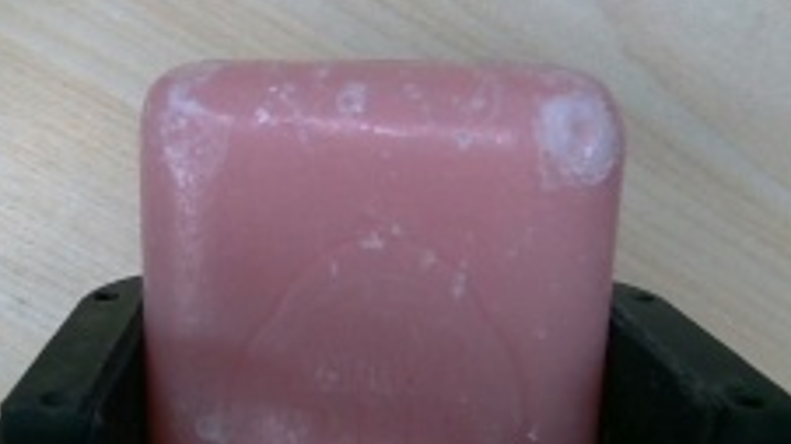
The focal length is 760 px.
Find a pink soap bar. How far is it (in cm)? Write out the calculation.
Position in the image: (379, 197)
Edge pixels: (152, 381), (596, 381)
Size in the image = 596 - 152 = 444 px
Actual size ≈ 4.8 cm
Distance = focal length * actual size / size in the image = 760 * 4.8 / 444 = 8.2 cm
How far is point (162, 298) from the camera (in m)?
0.081
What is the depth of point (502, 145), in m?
0.074
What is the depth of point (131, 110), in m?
0.153
